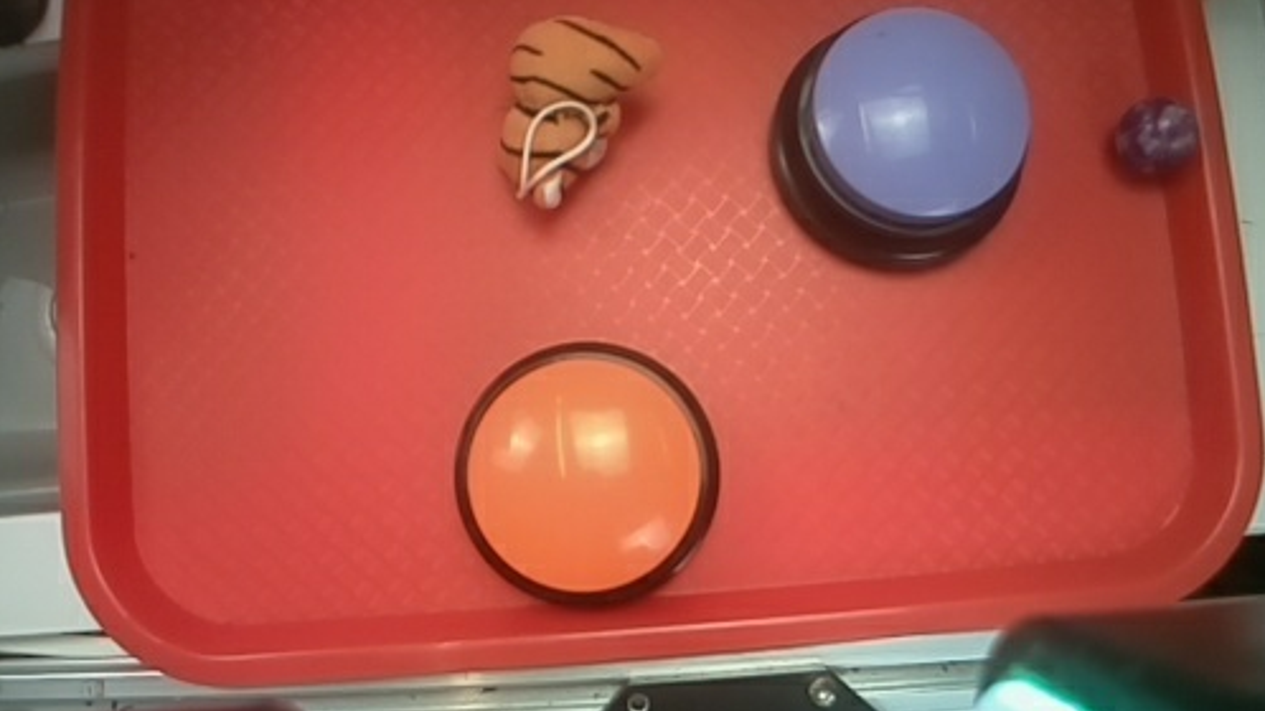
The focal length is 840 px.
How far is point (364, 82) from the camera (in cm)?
28.7
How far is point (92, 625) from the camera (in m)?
0.28
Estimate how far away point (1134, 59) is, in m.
0.30
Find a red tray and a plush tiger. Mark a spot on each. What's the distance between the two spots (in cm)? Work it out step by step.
Red tray: pixel (255, 570), depth ≈ 27.7 cm
Plush tiger: pixel (575, 102), depth ≈ 25.3 cm
Difference in the image plane ≈ 18.3 cm
Depth difference = 27.7 - 25.3 = 2.4 cm
Total distance = sqrt(difference in the image plane^2 + depth difference^2) = sqrt(18.3^2 + 2.4^2) = 18.5 cm
